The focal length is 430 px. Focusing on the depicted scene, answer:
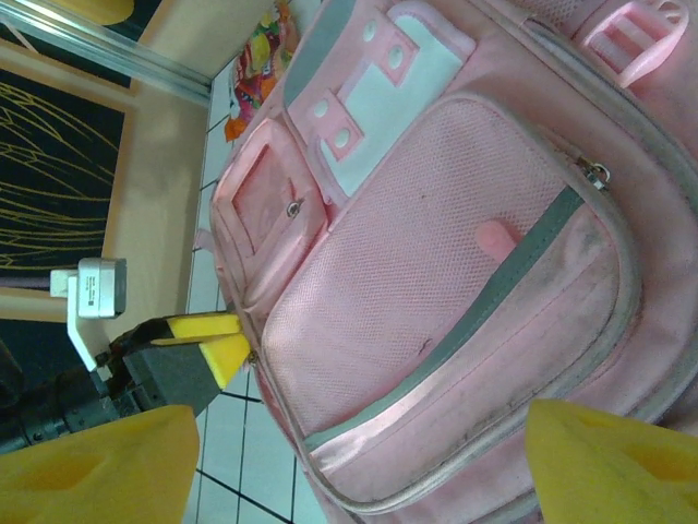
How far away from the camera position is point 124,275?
31.4cm

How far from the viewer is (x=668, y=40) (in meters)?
0.175

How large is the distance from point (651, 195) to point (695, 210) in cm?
1.5

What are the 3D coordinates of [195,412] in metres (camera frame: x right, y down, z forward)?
(-0.099, 0.094, 0.278)

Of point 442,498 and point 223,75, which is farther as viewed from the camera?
point 223,75

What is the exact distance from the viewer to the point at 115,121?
698 mm

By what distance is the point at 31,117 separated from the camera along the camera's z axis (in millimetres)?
623

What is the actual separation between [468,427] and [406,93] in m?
0.189

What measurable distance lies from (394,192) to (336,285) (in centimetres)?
6.6

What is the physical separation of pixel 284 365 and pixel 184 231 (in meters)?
0.529

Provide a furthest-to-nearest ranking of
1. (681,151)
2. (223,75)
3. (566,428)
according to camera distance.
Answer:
(223,75) → (681,151) → (566,428)

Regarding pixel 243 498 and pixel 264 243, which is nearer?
pixel 264 243

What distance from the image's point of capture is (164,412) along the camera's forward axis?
0.085 meters

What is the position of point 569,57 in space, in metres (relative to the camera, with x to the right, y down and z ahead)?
(0.104, -0.098, 0.200)

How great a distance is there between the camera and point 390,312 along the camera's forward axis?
22.8cm

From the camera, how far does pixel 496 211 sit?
0.619 ft

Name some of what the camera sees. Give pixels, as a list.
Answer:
- slack mesh panel [436, 251]

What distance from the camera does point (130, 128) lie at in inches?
28.06
